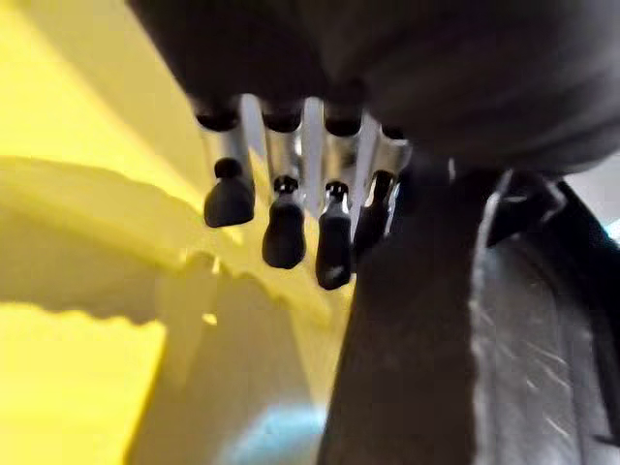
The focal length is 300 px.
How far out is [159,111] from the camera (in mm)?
165

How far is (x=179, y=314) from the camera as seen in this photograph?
0.134 metres

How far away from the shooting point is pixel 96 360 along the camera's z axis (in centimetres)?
10.7

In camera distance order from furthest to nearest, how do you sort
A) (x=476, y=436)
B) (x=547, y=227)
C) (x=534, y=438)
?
(x=547, y=227), (x=534, y=438), (x=476, y=436)

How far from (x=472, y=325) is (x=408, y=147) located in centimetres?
4.9

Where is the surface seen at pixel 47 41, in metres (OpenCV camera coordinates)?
(-0.119, -0.093, 0.133)

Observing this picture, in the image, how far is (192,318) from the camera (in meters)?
0.137

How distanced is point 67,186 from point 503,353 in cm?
17.6

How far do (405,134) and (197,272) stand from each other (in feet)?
0.389

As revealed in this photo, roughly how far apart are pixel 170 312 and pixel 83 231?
0.046m

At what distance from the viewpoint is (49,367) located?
9.8 cm

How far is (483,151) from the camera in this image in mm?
63

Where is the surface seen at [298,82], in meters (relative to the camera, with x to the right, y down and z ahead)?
(-0.004, -0.033, 0.061)

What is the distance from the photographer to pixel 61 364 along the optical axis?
0.327 ft

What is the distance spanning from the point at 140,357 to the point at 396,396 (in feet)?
0.313

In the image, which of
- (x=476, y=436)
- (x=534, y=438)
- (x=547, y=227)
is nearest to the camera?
(x=476, y=436)

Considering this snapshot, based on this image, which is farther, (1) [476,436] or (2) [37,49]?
(2) [37,49]

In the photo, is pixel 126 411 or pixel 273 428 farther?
pixel 273 428

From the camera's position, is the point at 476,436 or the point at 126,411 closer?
the point at 476,436

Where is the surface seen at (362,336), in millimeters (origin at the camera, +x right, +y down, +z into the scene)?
(10, 19, 67)

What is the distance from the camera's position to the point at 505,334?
10.2 cm

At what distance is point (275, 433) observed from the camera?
0.471 feet
